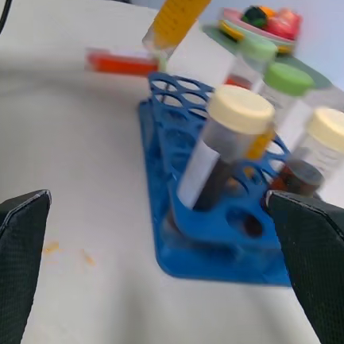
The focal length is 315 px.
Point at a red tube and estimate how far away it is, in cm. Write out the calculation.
Pixel: (119, 63)
Endpoints: (86, 58), (156, 70)
Apparent size = sqrt((156 - 86)**2 + (70 - 58)**2) = 71 px
Actual size ~ 10.2 cm
Depth = focal length * actual size / apparent size = 315 * 10.2 / 71 = 45.3 cm
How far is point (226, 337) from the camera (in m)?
0.19
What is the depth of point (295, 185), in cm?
20.9
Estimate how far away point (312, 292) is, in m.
0.08
